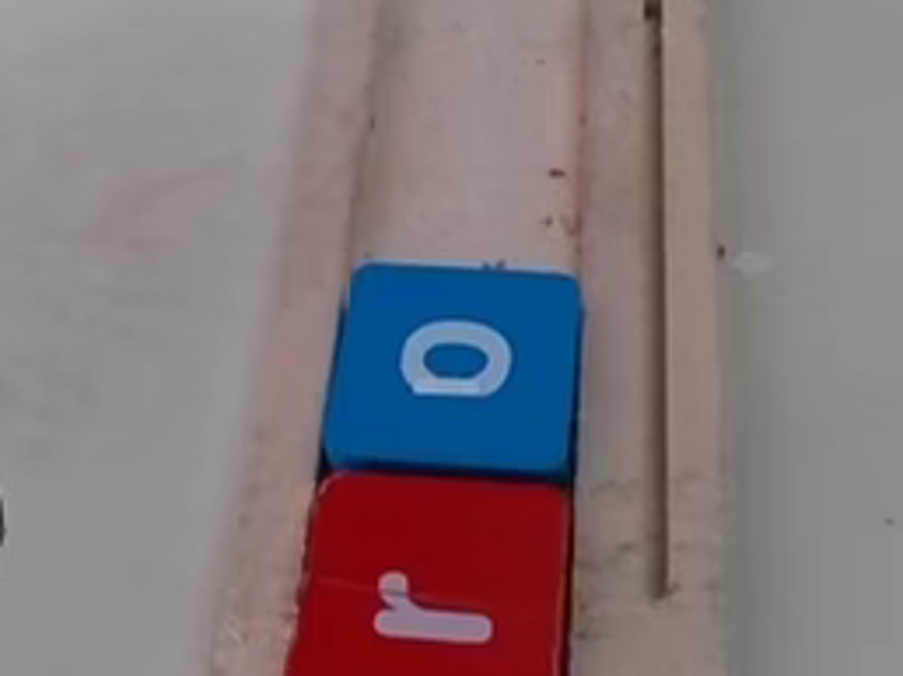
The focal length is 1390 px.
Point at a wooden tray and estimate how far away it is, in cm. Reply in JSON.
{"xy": [509, 78], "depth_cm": 21.1}
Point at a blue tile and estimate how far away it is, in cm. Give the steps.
Position in the image: (456, 359)
Edge pixels: (338, 363), (576, 378)
Apparent size = √((576 − 338)² + (378 − 363)²) = 238 px
True size ≈ 3.0 cm
Distance = focal length × true size / apparent size = 1390 × 3.0 / 238 = 17.5 cm
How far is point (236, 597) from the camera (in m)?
0.17
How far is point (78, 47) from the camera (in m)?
0.22
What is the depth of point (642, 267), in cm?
18.9
